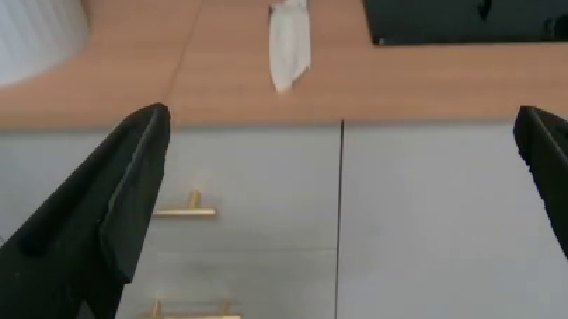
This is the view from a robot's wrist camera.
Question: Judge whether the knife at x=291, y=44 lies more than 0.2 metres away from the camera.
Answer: yes

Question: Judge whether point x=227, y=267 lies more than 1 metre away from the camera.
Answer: no

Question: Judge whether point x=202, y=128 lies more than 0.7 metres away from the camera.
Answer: no

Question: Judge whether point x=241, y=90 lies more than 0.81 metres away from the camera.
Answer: no

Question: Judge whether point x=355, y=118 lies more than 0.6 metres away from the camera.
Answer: no

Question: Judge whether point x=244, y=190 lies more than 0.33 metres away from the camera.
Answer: yes

